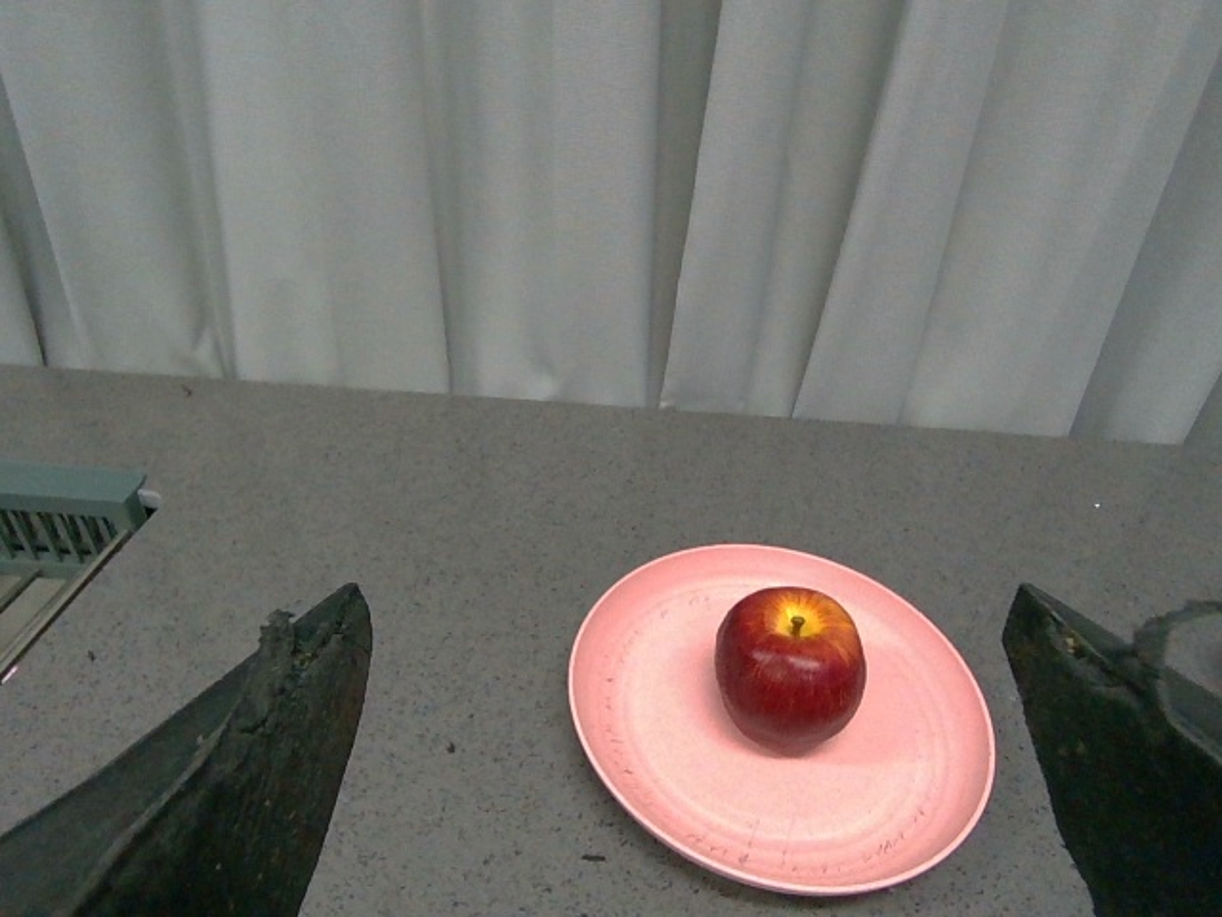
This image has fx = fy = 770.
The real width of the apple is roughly 7.4 cm.
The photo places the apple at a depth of 36.7 cm.
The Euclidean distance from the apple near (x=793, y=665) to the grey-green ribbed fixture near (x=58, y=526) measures 55.8 cm.
